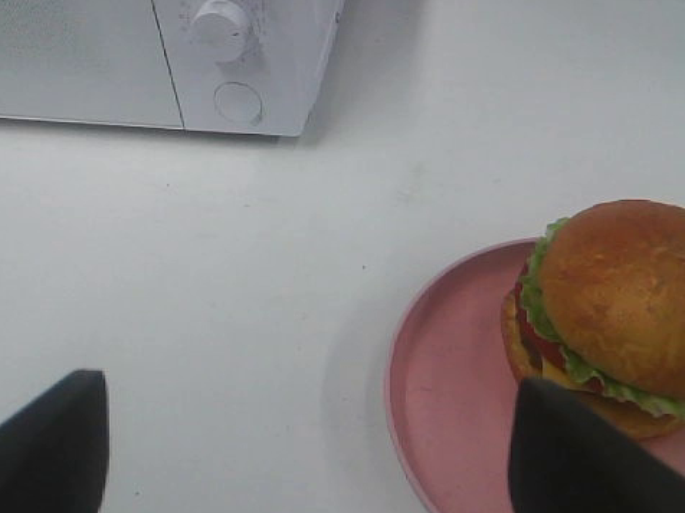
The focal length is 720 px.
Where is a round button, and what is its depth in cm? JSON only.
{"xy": [238, 102], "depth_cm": 52.0}
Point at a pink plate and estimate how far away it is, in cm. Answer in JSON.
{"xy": [449, 378], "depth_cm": 40.2}
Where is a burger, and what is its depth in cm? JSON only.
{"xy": [635, 303], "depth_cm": 31.7}
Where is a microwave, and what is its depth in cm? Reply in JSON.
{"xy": [151, 23], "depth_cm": 48.4}
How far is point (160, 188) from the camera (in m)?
0.53
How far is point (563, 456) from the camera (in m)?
0.10
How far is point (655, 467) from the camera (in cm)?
9.5
